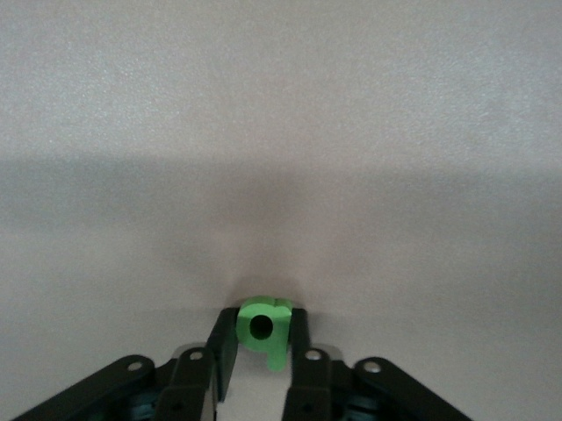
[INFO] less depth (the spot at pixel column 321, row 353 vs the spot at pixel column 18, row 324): The spot at pixel column 321, row 353.
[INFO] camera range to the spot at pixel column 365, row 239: 15 cm.
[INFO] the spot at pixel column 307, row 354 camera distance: 12 cm.
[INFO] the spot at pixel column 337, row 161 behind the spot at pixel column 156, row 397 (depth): 4 cm.
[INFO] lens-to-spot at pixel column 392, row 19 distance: 13 cm.
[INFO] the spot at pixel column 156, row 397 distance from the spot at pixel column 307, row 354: 5 cm.
